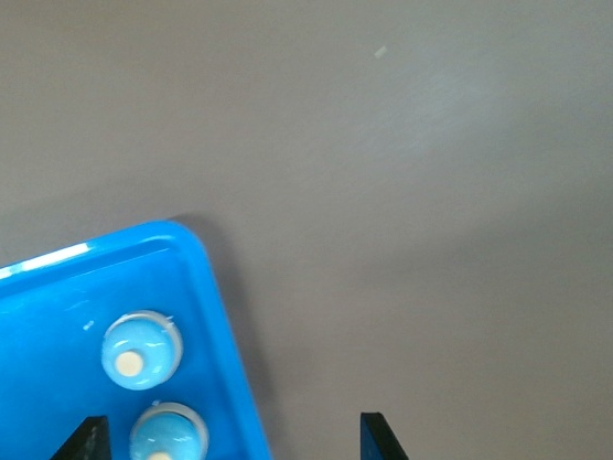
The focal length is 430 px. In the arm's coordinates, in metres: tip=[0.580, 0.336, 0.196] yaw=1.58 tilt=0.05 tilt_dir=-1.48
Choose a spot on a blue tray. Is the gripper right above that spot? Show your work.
Blue tray: at (11, 333)
Going straight down, the gripper lands at: (258, 309)
Error right in the picture ≈ -0.211 m
Error up in the picture ≈ -0.018 m
Picture right, in the arm's axes = (cos(yaw), sin(yaw)) = (cos(1.58), sin(1.58)) = (-0.009, 1.000)
Picture up, in the arm's axes = (-sin(yaw), cos(yaw)) = (-1.000, -0.009)
Move = error right × picture right + error up × picture up = -0.211 × (-0.009, 1.000) + (-0.018) × (-1.000, -0.009) = (0.020, -0.211) m
Target = tip + move = (0.580, 0.336) + (0.020, -0.211) = (0.600, 0.125) m
Distance to move = √(0.020² + (-0.211)²) = 0.212 m
Lined up (within 0.02 m)? 0.212 ≥ 0.02, so no
